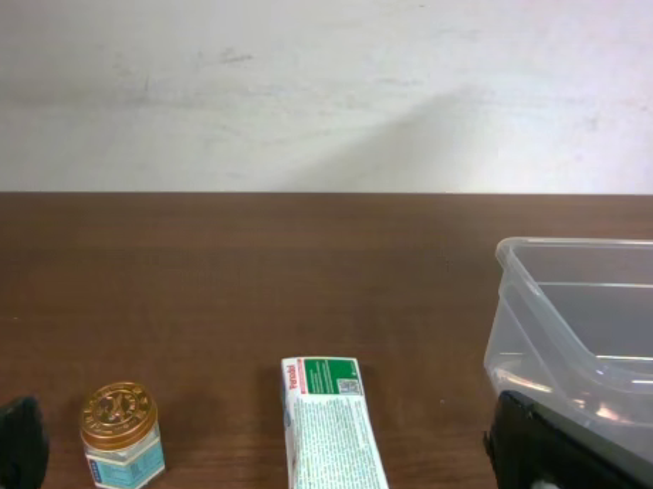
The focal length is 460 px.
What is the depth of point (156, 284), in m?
0.441
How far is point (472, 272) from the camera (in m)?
0.462
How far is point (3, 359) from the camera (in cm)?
35.0
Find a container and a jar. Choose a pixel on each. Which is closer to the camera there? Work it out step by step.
Container: at (606, 340), depth ≈ 34.4 cm
Jar: at (121, 433), depth ≈ 23.8 cm
Compare the depths: 23.8 < 34.4
Closer to the camera: jar
